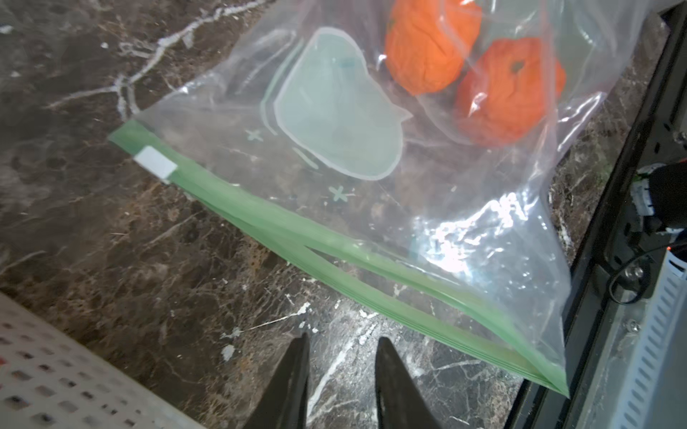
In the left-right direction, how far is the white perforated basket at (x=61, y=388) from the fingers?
Left by 12.7 centimetres
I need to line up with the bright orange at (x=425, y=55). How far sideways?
Right by 6.3 centimetres
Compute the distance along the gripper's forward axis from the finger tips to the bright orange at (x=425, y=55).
14.7 centimetres
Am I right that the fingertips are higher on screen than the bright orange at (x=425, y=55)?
No
